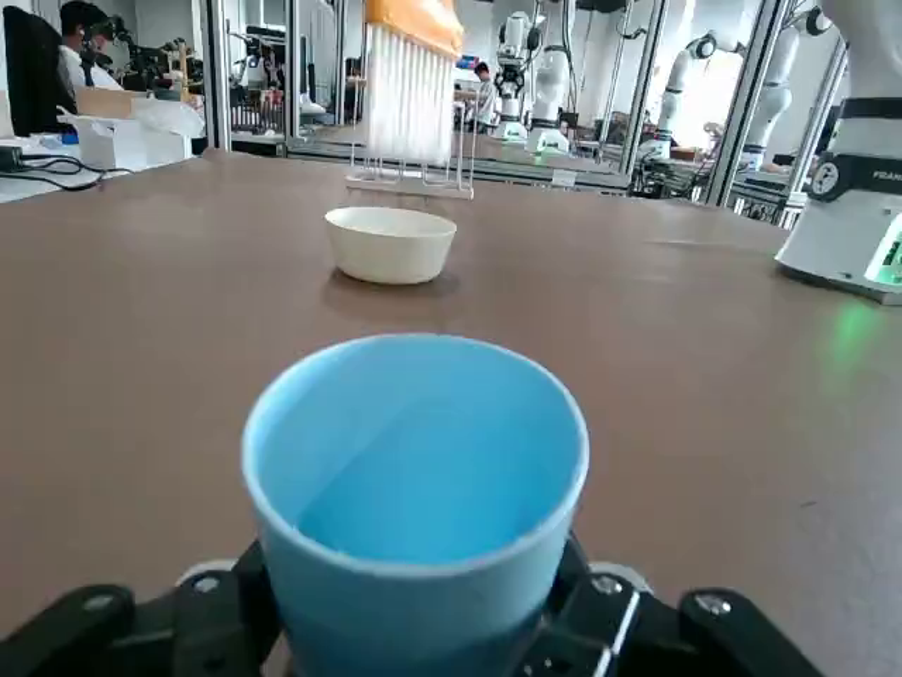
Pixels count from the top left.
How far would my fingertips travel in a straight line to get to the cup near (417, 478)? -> The gap is 1.3cm.
